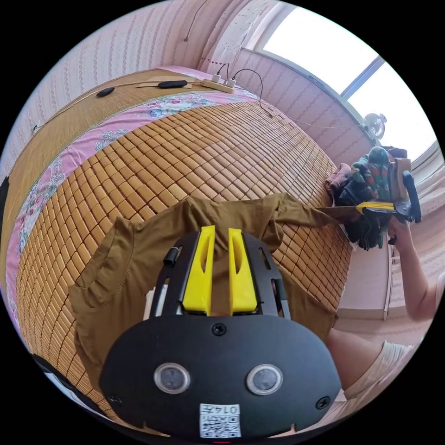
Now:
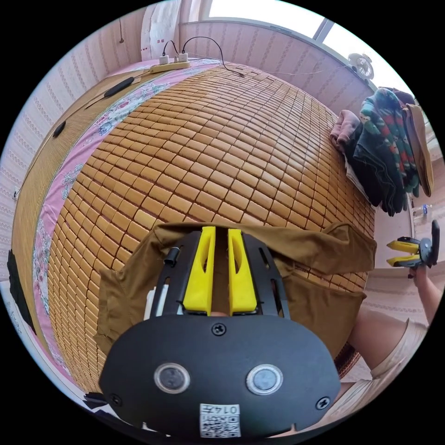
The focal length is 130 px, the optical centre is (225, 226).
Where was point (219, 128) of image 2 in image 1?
[246, 152]
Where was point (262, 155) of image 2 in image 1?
[271, 180]
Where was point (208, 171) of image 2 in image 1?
[233, 177]
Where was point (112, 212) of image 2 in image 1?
[149, 177]
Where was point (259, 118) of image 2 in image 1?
[275, 154]
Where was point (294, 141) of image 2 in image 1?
[296, 178]
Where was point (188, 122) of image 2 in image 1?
[226, 139]
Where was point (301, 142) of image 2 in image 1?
[301, 180]
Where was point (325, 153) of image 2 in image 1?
[317, 192]
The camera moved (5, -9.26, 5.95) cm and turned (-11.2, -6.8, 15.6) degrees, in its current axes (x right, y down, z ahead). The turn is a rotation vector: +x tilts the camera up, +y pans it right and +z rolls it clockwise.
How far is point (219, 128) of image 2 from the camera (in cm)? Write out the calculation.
Same point in image 1: (246, 152)
Lens distortion: too large to triangulate
Depth ≈ 28.0 cm
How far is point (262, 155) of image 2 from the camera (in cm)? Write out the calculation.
Same point in image 1: (271, 180)
Lens distortion: too large to triangulate
Depth ≈ 28.2 cm
